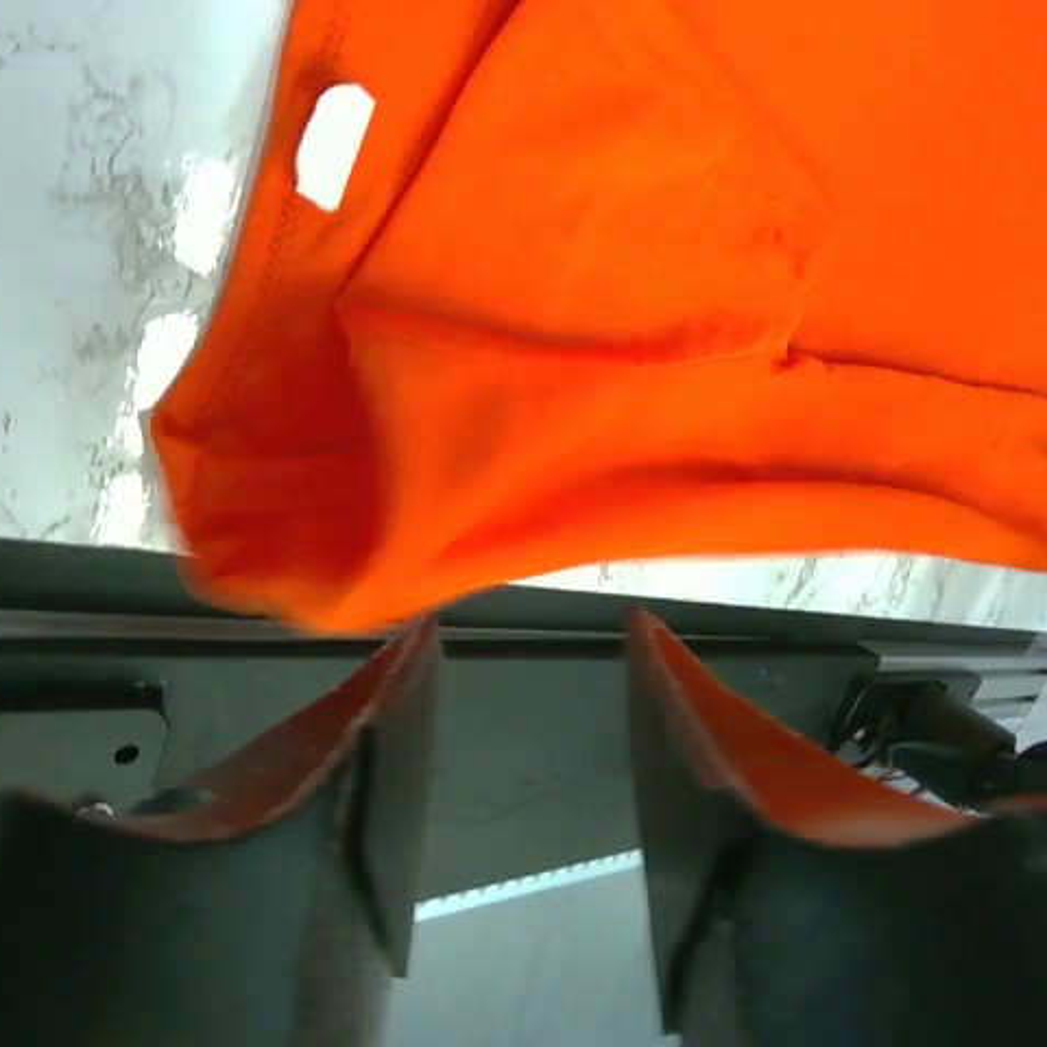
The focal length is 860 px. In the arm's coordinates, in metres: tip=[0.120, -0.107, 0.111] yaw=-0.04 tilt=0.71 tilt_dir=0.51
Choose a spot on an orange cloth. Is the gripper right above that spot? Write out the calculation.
Orange cloth: pixel (696, 273)
Spot straight below the gripper: (293, 434)
Gap right in the picture ≈ 0.141 m
Gap up in the picture ≈ 0.021 m
Picture right, in the arm's axes = (cos(yaw), sin(yaw)) = (cos(-0.04), sin(-0.04)) = (0.999, -0.040)
Picture up, in the arm's axes = (-sin(yaw), cos(yaw)) = (0.040, 0.999)
Move = gap right * picture right + gap up * picture up = 0.141 * (0.999, -0.040) + 0.021 * (0.040, 0.999) = (0.142, 0.015) m
New position = tip + move = (0.120, -0.107) + (0.142, 0.015) = (0.262, -0.092) m
Length of the move = sqrt(0.142^2 + 0.015^2) = 0.143 m
Lined up (within 0.02 m)? 0.143 >= 0.02, so no
